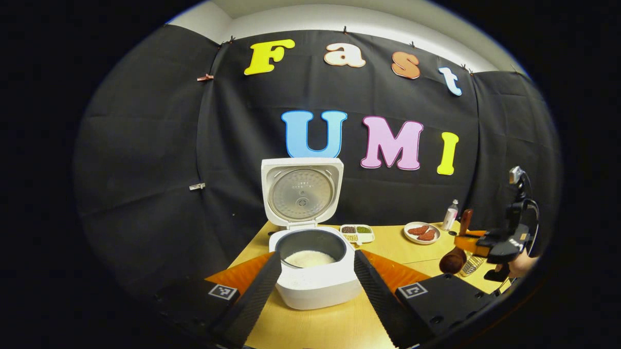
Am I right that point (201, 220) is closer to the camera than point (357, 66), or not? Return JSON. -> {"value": false}
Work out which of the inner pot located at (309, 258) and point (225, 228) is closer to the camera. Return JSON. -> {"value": "inner pot located at (309, 258)"}
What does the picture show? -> A fisheye view of a gripper in front of an open white rice cooker on a wooden table, with plates of food, a second gripper at the right and colourful letters on a black curtain behind.
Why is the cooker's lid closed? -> It isn't; the lid is open.
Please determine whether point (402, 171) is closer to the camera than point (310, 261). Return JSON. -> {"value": false}
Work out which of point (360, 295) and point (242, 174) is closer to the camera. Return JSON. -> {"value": "point (360, 295)"}
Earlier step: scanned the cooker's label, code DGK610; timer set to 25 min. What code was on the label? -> DGK610
